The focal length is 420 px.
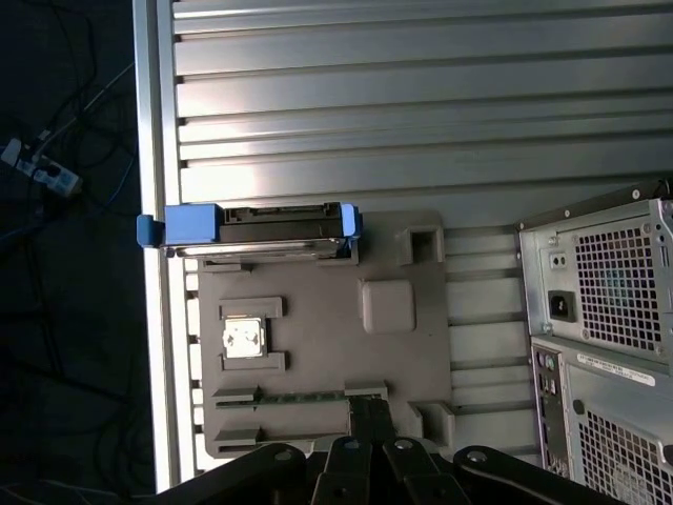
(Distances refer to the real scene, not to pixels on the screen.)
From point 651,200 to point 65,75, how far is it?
145.6 cm

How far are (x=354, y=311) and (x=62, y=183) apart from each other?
1148 millimetres

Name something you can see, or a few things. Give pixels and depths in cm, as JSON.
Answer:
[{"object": "thin green board", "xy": [300, 397], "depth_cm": 35.6}, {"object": "grey fixture plate", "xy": [315, 348], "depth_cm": 36.2}, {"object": "square chip", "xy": [243, 340], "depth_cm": 35.0}]

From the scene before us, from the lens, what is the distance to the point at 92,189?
3.849ft

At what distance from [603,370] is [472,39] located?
0.304 meters

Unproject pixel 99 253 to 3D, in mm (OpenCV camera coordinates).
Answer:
(-666, -13, 1162)

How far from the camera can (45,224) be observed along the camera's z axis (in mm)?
1153

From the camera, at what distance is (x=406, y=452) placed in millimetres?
110

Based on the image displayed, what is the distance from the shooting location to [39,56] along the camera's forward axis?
1.199 metres

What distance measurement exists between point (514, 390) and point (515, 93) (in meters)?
0.272

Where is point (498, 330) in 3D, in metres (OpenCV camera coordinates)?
(0.146, 0.066, 0.371)

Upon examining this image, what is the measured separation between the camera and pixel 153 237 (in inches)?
8.40

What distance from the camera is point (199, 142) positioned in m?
0.380

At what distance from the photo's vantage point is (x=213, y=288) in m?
0.363

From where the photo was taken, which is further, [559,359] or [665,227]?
[559,359]

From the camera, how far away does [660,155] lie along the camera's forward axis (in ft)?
1.245

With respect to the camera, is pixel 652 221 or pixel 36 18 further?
pixel 36 18

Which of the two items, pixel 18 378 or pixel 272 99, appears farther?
pixel 18 378
